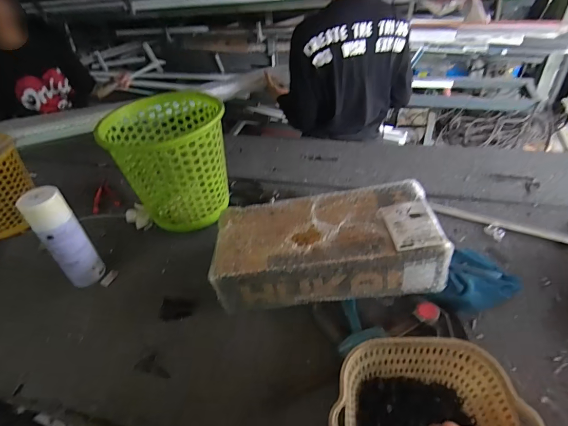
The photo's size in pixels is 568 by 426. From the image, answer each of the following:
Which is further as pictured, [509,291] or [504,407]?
[509,291]

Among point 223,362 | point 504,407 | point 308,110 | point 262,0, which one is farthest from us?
point 262,0

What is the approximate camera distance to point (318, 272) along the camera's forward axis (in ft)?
1.75

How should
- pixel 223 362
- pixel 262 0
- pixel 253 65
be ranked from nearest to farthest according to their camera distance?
pixel 223 362, pixel 262 0, pixel 253 65

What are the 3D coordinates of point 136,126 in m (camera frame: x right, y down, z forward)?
(-0.338, -0.200, 0.793)

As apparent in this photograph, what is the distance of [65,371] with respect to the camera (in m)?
0.56

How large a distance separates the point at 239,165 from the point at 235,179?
0.337ft

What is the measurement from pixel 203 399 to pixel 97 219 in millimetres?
570

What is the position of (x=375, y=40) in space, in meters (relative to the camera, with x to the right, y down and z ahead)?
(0.286, -0.539, 1.076)

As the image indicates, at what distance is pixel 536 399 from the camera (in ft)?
1.52

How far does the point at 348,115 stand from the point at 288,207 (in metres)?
0.66

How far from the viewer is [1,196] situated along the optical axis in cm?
79.1

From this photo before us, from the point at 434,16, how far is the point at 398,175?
1825 mm

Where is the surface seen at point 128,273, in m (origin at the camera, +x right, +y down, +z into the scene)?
(-0.325, 0.127, 0.719)

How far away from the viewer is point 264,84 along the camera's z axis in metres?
1.41

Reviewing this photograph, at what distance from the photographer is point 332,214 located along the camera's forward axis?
60.0 cm

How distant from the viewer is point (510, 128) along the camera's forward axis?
1.85 m

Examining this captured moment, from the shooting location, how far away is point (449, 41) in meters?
2.06

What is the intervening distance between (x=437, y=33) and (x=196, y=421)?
232.0 centimetres

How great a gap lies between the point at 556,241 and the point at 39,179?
1.40 m

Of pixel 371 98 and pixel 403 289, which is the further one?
pixel 371 98

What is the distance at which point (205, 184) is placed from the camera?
72.6 cm

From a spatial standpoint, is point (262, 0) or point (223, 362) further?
point (262, 0)
